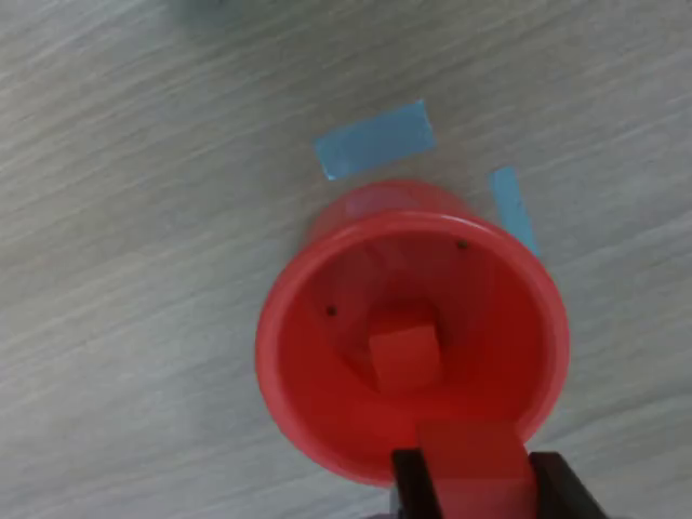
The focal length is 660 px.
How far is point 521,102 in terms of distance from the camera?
24.6 cm

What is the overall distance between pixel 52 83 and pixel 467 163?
0.512 feet

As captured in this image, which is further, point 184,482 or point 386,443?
point 184,482

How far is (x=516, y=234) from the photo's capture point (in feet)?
0.867

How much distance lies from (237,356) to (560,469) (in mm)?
168

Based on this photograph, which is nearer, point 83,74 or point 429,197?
point 429,197

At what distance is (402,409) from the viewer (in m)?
0.245

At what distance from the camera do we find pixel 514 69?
0.242 m

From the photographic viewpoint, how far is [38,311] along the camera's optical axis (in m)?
0.275

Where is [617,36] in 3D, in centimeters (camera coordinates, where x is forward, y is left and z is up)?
(23.8, -9.7, 8.0)

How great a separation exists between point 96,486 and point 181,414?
56 mm

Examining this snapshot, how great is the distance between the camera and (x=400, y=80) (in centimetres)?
24.3

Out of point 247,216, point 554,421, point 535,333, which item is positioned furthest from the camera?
point 554,421

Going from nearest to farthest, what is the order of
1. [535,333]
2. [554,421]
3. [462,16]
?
[535,333] < [462,16] < [554,421]

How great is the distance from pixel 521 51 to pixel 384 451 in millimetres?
149

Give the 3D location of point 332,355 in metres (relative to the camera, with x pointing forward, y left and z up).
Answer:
(0.263, 0.005, -0.037)

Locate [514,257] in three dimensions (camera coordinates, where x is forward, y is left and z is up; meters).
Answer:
(0.189, -0.048, 0.001)

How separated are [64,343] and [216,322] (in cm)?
6.5

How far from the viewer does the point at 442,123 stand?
9.78 inches

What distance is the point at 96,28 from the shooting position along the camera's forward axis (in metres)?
0.236

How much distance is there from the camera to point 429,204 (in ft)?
0.654

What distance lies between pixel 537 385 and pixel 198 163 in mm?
146

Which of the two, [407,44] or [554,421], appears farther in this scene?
[554,421]
